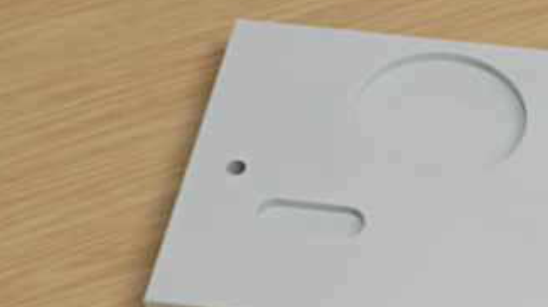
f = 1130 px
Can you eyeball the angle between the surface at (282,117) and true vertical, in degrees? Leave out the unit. 90
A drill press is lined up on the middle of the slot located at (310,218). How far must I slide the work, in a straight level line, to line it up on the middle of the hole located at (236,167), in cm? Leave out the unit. 3
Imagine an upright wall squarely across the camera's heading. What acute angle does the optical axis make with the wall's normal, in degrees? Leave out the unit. 48
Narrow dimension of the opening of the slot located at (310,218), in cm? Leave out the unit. 1
